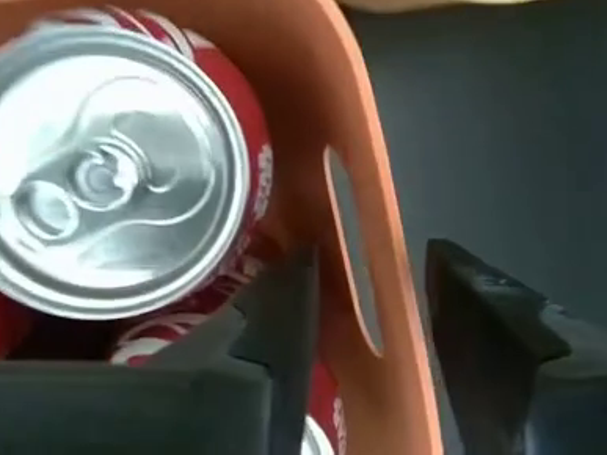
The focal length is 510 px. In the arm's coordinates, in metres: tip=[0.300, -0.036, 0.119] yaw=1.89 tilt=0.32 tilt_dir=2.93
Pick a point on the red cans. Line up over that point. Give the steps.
Red cans: at (98, 173)
Where the gripper would land: (303, 196)
Error right in the picture ≈ -0.054 m
Error up in the picture ≈ 0.020 m
Picture right, in the arm's axes = (cos(yaw), sin(yaw)) = (cos(1.89), sin(1.89)) = (-0.314, 0.949)
Picture up, in the arm's axes = (-sin(yaw), cos(yaw)) = (-0.949, -0.314)
Move = error right × picture right + error up × picture up = -0.054 × (-0.314, 0.949) + 0.020 × (-0.949, -0.314) = (-0.002, -0.058) m
New position = tip + move = (0.300, -0.036) + (-0.002, -0.058) = (0.298, -0.094) m
Length of the move = √((-0.002)² + (-0.058)²) = 0.058 m
Already lined up (within 0.02 m)? 0.058 ≥ 0.02, so no
